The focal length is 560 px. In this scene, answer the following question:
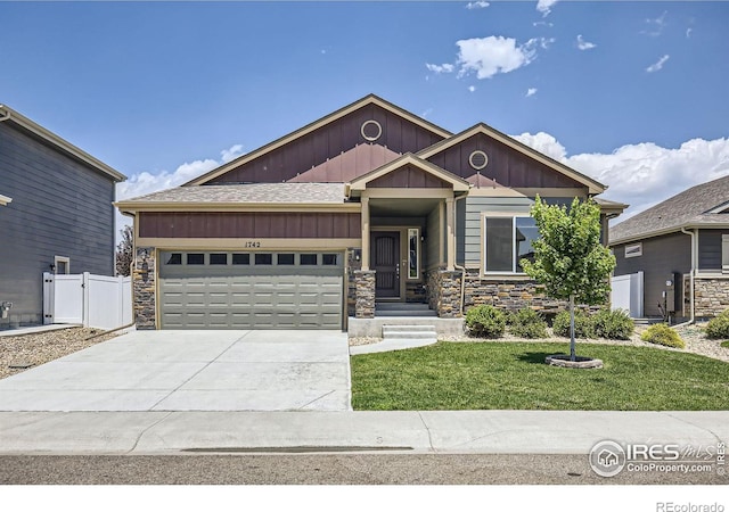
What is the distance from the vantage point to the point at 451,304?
14438mm

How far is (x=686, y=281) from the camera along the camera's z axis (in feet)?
57.5

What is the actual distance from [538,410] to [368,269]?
306 inches

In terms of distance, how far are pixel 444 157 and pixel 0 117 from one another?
40.5ft

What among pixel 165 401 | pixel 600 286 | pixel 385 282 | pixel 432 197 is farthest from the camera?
pixel 385 282

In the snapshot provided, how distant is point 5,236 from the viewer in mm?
16391

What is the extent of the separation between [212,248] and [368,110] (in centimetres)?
689

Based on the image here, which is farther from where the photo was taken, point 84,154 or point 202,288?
point 84,154

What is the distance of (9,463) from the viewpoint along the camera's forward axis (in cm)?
547

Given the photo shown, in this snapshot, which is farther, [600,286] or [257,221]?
[257,221]

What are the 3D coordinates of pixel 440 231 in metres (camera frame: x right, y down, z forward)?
(2.03, -0.66, 14.95)

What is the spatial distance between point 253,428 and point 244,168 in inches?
485

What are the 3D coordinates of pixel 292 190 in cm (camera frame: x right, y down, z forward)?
(-213, -193, 1648)

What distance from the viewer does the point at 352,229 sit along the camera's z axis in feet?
49.7

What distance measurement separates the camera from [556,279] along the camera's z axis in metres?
10.6

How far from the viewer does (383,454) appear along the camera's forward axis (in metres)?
5.80

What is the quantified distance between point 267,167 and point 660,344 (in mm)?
12153

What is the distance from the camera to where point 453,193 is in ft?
47.3

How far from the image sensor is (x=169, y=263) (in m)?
15.2

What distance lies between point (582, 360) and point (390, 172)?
6570 mm

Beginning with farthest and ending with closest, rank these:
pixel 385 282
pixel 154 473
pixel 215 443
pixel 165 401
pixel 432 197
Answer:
pixel 385 282 → pixel 432 197 → pixel 165 401 → pixel 215 443 → pixel 154 473

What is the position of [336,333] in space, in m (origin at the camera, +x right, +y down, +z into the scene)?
(-0.72, 2.02, 14.50)

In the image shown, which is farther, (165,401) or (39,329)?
(39,329)
